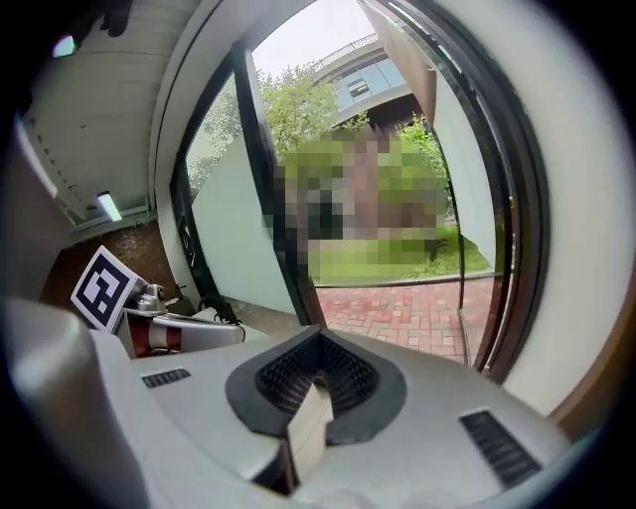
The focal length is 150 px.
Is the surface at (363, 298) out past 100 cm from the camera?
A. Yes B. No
A
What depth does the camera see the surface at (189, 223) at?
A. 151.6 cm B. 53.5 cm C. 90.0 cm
A
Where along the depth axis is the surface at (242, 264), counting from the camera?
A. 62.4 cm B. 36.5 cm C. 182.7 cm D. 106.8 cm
D
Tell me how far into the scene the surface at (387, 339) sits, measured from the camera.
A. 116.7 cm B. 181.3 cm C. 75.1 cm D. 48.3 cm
A
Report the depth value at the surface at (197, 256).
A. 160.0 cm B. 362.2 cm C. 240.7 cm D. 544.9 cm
A
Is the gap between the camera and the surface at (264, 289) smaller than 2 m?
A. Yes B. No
A
